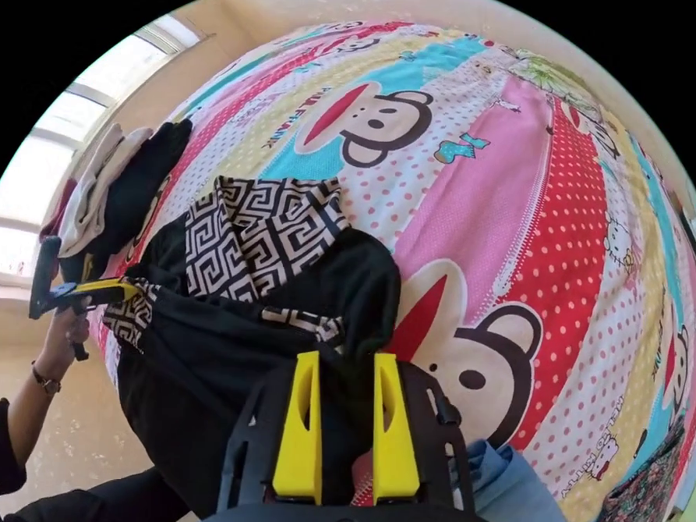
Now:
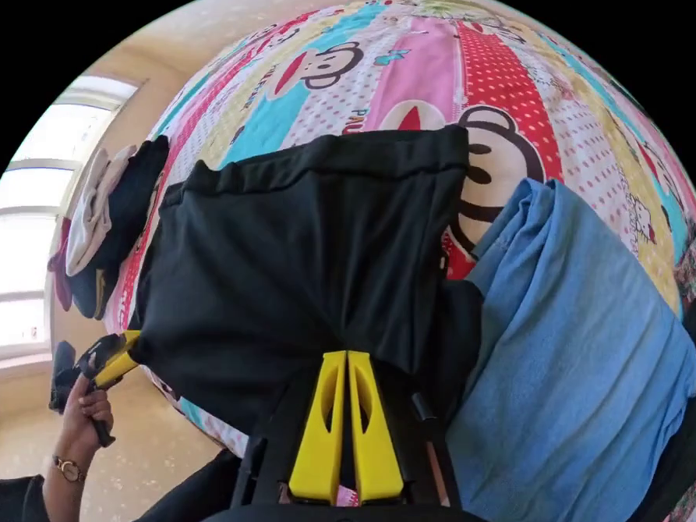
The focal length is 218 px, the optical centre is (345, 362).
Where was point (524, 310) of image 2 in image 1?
out of view
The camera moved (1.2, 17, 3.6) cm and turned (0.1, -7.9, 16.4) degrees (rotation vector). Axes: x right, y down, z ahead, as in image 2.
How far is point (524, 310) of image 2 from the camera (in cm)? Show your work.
In image 1: out of view, so can't triangulate
Estimated depth ≈ 10.8 cm
